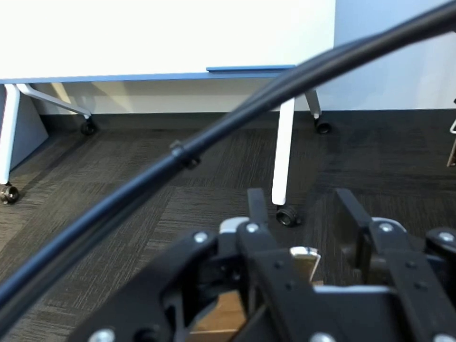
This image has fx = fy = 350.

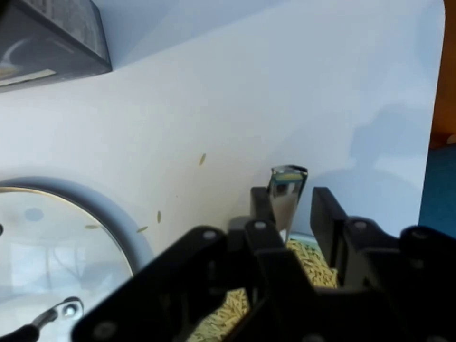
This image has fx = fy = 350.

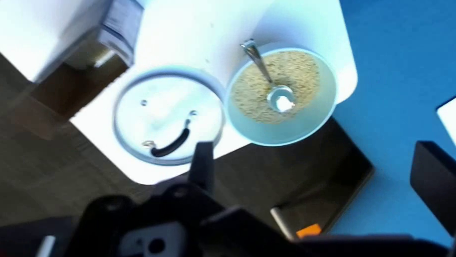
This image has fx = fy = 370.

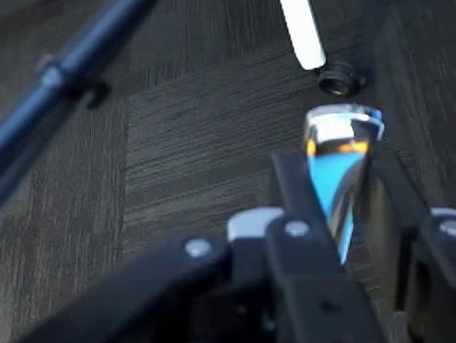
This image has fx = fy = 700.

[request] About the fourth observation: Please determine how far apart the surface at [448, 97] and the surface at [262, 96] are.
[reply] approx. 365 millimetres
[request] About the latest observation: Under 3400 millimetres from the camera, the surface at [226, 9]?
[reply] yep
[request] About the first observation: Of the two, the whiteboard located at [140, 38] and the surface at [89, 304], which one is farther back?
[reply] the whiteboard located at [140, 38]
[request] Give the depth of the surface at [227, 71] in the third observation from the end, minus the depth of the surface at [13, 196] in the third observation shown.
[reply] -1230 millimetres
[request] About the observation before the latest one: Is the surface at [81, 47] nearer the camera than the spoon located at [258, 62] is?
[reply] yep
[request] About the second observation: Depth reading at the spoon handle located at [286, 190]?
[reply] approx. 151 millimetres
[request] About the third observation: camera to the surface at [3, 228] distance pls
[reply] approx. 1580 millimetres
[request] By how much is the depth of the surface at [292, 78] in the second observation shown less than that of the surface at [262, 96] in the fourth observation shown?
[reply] 1152 millimetres
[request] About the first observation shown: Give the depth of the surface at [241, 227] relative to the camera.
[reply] approx. 125 millimetres
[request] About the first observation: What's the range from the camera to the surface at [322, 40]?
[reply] approx. 1130 millimetres
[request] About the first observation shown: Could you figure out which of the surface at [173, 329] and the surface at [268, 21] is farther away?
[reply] the surface at [268, 21]
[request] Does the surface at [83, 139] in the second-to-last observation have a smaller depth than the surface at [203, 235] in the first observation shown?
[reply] nope
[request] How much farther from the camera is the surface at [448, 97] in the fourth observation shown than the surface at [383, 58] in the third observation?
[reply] 494 millimetres
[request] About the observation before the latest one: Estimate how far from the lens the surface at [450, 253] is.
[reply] approx. 78 millimetres
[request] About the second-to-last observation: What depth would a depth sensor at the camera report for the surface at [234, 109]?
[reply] approx. 526 millimetres
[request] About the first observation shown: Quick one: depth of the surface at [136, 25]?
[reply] approx. 1237 millimetres
